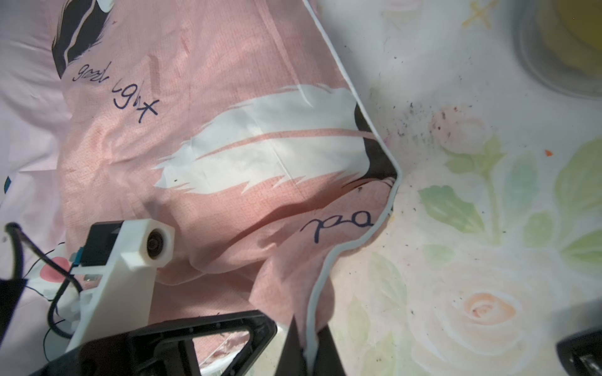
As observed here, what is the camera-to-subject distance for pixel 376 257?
198 millimetres

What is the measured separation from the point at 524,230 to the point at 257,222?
20.2 cm

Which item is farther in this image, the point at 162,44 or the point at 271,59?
the point at 162,44

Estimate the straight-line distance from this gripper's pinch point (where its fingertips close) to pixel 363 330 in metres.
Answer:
0.139

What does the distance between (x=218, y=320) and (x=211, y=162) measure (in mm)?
102

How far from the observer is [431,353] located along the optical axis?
17.7cm

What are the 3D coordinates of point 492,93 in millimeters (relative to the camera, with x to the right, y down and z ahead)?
(154, -75, 170)

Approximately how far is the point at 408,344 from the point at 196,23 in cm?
32.7

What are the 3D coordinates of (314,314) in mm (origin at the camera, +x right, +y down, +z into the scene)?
(5, 42, 79)

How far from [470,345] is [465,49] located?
0.227 m

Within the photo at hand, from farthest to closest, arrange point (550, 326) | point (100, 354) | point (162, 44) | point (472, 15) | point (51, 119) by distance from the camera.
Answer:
point (51, 119), point (162, 44), point (472, 15), point (550, 326), point (100, 354)

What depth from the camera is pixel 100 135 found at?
0.724 feet

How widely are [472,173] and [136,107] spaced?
310 millimetres

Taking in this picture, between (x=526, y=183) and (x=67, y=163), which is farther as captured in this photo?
(x=67, y=163)

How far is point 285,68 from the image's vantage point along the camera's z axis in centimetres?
16.0

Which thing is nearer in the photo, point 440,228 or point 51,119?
point 440,228

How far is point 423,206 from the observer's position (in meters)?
0.185

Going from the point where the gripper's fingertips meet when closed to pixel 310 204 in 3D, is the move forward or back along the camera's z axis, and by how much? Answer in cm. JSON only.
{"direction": "forward", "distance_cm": 6.5}

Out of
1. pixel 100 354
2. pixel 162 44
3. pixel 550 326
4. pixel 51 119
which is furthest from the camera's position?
pixel 51 119

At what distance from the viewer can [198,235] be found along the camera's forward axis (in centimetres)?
18.1

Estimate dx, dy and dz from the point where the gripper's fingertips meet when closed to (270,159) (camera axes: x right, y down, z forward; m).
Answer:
(-0.023, -0.073, 0.059)

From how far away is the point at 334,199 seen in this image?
6.31 inches

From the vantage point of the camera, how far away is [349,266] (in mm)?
208

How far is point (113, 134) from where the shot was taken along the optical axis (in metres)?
0.215

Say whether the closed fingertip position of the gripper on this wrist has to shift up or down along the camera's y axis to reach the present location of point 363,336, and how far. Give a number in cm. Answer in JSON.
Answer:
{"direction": "down", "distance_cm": 7.5}

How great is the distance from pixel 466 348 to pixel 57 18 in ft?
2.074

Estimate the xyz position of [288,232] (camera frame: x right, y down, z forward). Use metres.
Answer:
(-0.009, 0.027, 0.155)
